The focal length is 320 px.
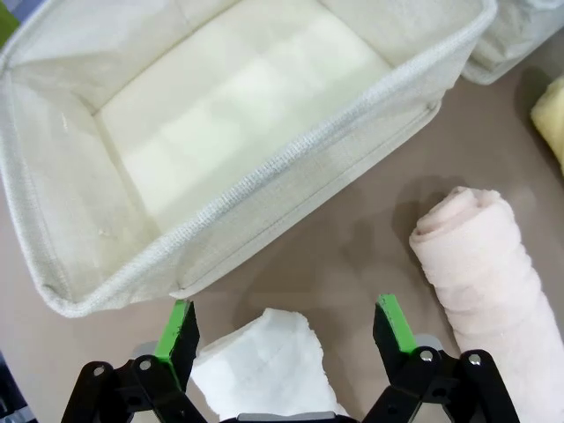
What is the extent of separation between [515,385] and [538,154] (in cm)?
19.6

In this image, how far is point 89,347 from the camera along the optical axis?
0.255 m

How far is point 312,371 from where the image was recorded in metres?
0.176

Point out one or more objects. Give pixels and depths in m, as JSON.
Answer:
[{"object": "white towel", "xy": [259, 361], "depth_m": 0.167}]

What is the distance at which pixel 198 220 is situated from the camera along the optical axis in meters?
0.114

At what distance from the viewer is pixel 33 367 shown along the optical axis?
0.263m

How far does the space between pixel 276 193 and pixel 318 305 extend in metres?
0.122

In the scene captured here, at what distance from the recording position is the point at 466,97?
23.2 cm

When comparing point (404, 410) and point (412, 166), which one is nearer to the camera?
point (404, 410)

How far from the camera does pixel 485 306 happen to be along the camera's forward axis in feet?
0.541

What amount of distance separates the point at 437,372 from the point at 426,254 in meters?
0.117

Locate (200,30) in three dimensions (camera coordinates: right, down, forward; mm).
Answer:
(-78, -180, 266)

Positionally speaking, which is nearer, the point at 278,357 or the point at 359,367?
the point at 278,357

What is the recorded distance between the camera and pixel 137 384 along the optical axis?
0.280 ft

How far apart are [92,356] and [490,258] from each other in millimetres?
341

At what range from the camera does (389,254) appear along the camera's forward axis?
0.231 meters

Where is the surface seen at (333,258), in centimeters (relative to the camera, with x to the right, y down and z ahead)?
(3.9, 3.1, 23.5)
